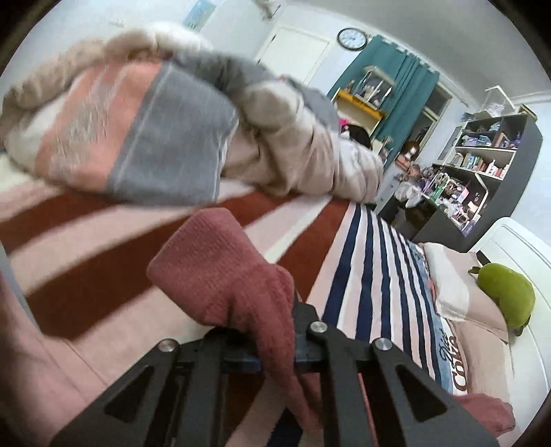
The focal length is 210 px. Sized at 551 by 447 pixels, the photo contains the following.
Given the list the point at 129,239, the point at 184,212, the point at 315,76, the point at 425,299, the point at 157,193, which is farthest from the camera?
the point at 315,76

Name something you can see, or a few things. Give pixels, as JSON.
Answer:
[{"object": "desk", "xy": [482, 172]}, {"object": "pants", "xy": [227, 272]}]

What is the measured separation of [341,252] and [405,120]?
8.225 ft

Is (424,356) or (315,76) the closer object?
(424,356)

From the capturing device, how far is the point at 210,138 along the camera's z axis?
1.102 feet

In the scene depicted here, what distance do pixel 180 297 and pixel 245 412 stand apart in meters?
0.15

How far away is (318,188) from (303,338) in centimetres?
59.2

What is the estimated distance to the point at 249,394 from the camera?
15.5 cm

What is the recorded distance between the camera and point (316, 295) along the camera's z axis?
0.33 metres

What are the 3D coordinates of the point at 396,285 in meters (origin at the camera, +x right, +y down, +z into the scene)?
(0.347, 0.153, 0.512)

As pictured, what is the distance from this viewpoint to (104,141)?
0.21 m

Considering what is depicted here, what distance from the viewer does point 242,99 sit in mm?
383

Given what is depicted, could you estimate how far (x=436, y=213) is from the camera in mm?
1028

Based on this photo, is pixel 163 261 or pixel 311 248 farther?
pixel 311 248

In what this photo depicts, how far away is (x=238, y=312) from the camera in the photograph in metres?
0.07

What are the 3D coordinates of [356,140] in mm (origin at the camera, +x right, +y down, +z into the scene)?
(694, -769, 1553)

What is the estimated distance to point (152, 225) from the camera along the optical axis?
0.823 ft

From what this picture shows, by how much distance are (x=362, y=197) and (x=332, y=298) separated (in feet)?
2.21
